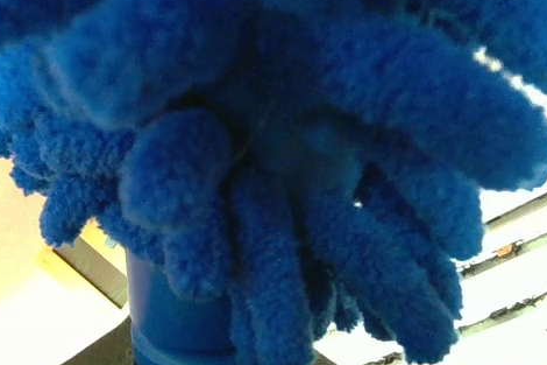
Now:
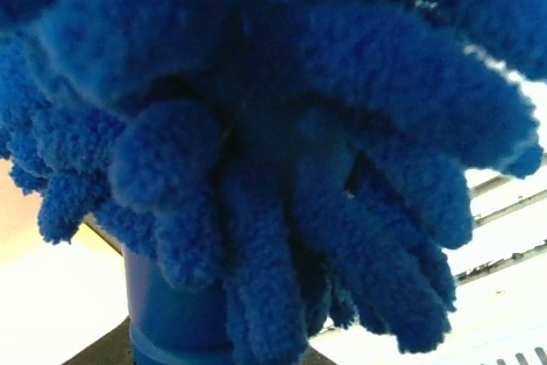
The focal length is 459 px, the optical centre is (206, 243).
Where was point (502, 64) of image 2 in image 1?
moved
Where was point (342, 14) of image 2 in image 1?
moved
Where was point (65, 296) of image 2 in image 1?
[38, 340]
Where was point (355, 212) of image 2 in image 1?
moved
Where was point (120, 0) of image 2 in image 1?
moved
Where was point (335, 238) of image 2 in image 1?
moved
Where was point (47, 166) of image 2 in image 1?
on the gripper
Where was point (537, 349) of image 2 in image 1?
out of view
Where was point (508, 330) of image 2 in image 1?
out of view
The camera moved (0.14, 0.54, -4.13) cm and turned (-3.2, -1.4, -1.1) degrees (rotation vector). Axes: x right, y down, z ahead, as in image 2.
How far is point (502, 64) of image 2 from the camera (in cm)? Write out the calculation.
In image 1: it moved, so can't triangulate
Depth by eye ~ 5.2 cm
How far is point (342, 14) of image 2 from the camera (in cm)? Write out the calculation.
In image 1: it moved, so can't triangulate
Depth by eye ~ 5.3 cm
